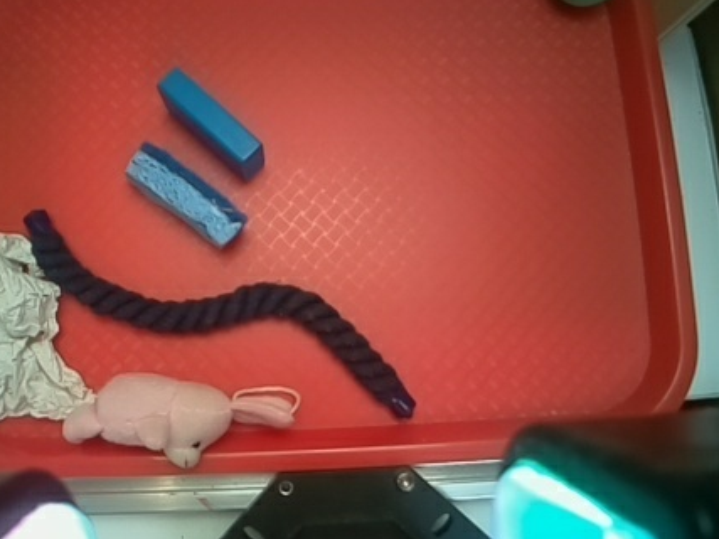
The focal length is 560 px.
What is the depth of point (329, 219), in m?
0.298
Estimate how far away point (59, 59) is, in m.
0.305
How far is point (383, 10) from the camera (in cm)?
30.9
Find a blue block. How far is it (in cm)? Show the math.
Position in the image: (209, 120)
Opposite edges: (163, 78), (260, 169)
Apparent size = √((260 − 163)² + (169 − 78)²) = 133 px
Actual size ≈ 6.8 cm
Depth = focal length × actual size ÷ apparent size = 560 × 6.8 ÷ 133 = 28.6 cm
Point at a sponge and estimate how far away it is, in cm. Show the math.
Position in the image: (186, 194)
Opposite edges: (133, 156), (238, 235)
Apparent size = √((238 − 133)² + (235 − 156)²) = 131 px
Actual size ≈ 6.8 cm
Depth = focal length × actual size ÷ apparent size = 560 × 6.8 ÷ 131 = 29.1 cm
